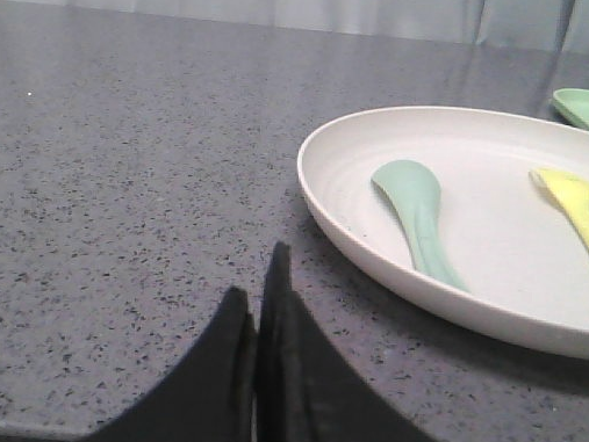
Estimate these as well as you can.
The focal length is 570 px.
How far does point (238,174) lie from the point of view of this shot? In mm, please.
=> 337 mm
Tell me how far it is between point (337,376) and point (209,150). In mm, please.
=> 294 mm
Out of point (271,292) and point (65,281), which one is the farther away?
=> point (65,281)
